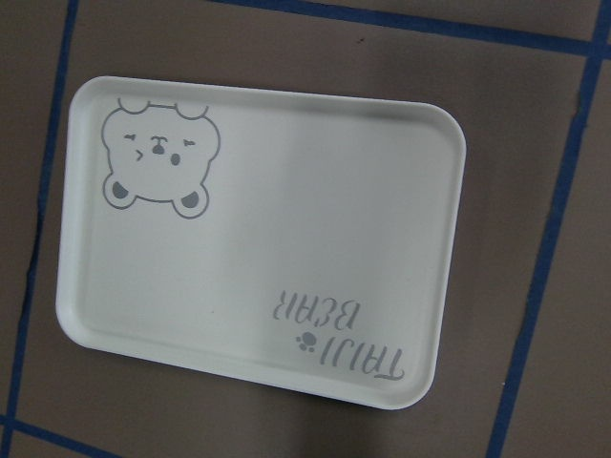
What depth does the camera see the spot at 286,148 at in cm? Roughly is fine.
Answer:
34 centimetres
Say how far the spot at 286,148 is from the tray at 268,239. (in cm) Roughly is fine.
Answer:
7 centimetres
I want to know how far the spot at 149,162 is from the camera. (in cm) Roughly is fine.
Answer:
36 centimetres
I'd like the distance from the camera to the tray at 268,239. (in cm) Roughly is fine.
Answer:
34 centimetres
How far does the camera sit from the spot at 221,170 in cm? Roughly is fine.
Answer:
35 centimetres
Quick one: depth of the spot at 365,380 in cm? Roughly is fine.
Answer:
34 centimetres
